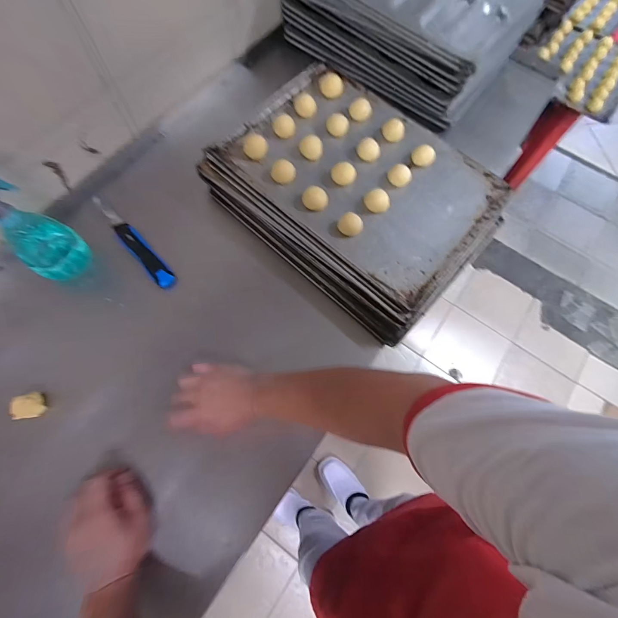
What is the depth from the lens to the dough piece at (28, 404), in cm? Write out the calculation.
Opposite edges: (8, 411), (47, 401)
Physical size parallel to the image plane ≈ 5.7 cm
Size in the image = √((47 − 8)² + (411 − 401)²) = 40 px
Focal length ≈ 320 px
Distance from the camera = focal length × physical size / size in the image = 320 × 5.7 / 40 = 45.6 cm
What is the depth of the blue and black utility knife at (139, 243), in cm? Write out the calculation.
Opposite edges: (94, 196), (172, 287)
Physical size parallel to the image plane ≈ 21.0 cm
Size in the image = √((172 − 94)² + (287 − 196)²) = 120 px
Distance from the camera = focal length × physical size / size in the image = 320 × 21.0 / 120 = 56.0 cm
